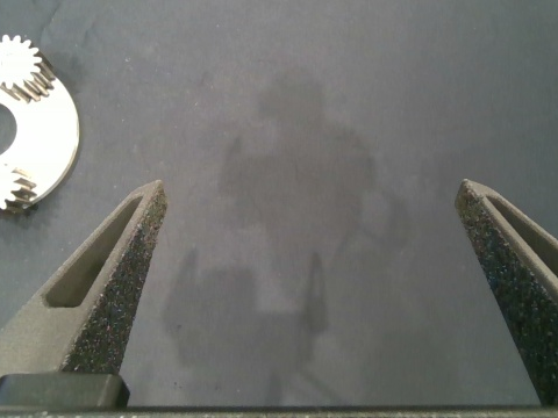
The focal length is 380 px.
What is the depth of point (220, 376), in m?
0.301
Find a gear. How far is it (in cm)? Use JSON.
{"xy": [19, 70], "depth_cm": 28.4}
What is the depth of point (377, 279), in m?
0.329
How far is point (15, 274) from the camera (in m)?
0.290
